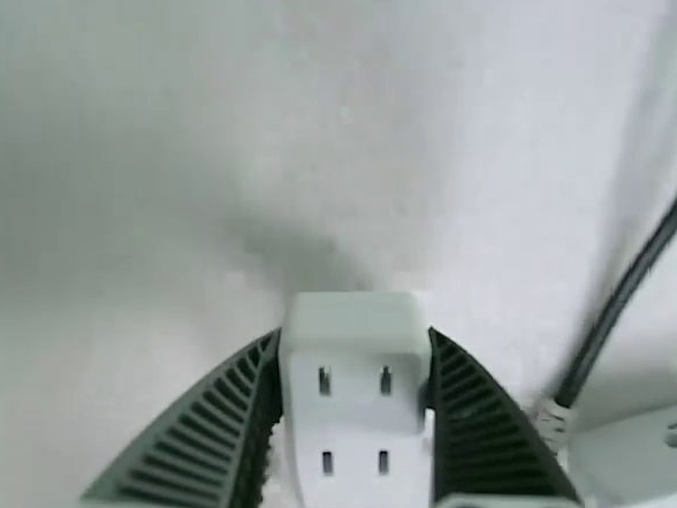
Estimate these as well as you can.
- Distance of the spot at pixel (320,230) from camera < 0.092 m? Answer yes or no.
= No.
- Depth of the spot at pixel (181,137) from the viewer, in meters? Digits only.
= 0.120
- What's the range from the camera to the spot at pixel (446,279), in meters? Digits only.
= 0.134
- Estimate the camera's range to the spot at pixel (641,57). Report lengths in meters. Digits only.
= 0.114
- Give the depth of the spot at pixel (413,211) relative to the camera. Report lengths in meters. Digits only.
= 0.127
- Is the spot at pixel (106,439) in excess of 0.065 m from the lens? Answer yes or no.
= Yes.
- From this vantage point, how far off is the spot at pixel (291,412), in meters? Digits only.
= 0.114
